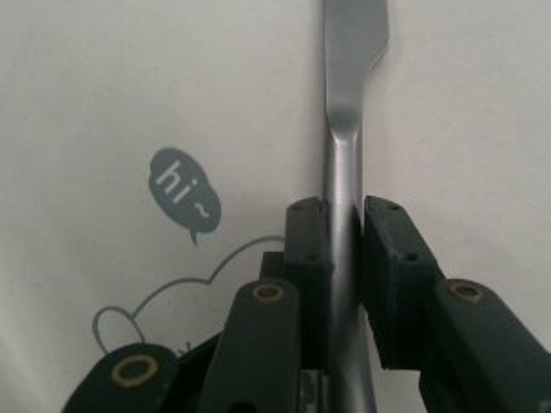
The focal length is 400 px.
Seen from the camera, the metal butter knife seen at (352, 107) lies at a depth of 0.102 meters.
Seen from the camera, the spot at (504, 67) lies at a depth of 0.121 meters.
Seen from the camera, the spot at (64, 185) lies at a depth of 0.137 meters.
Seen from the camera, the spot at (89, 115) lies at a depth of 0.138 meters.
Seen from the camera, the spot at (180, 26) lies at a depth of 0.137 meters.
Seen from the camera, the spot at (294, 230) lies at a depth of 0.085 meters.
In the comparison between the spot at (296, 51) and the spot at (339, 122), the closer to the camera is the spot at (339, 122).
